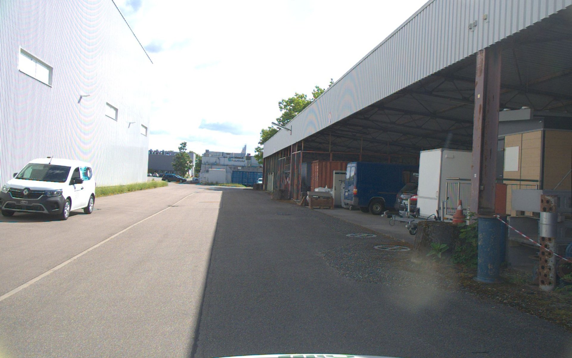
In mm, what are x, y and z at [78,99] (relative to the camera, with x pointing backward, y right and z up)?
(-30859, -13630, 4675)

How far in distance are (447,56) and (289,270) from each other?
5.84 m

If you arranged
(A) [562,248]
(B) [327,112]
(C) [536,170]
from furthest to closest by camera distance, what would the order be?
(B) [327,112] > (C) [536,170] > (A) [562,248]

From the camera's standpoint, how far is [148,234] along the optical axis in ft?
42.2

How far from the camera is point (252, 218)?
1820 centimetres

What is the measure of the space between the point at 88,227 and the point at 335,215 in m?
10.3

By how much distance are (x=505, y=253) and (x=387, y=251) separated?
8.25 feet

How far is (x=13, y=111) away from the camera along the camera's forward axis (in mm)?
21581

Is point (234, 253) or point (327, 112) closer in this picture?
point (234, 253)

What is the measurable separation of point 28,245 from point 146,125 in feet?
160

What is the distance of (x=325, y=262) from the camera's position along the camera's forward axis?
29.8 ft

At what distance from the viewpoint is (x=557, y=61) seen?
48.1 ft

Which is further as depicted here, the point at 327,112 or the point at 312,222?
the point at 327,112

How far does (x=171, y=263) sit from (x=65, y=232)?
17.2 ft

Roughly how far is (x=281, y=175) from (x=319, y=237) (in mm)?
32059

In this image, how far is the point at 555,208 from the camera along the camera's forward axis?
770cm

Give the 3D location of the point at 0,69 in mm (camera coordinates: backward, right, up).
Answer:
(-20180, -12181, 4274)

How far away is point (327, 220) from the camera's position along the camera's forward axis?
18.4 m

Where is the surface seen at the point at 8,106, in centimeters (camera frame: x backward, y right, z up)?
(-2112, -1239, 289)

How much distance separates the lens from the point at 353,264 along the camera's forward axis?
345 inches

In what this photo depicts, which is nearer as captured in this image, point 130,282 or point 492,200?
point 130,282

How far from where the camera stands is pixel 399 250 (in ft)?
35.0

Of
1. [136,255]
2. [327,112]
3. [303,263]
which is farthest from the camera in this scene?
[327,112]
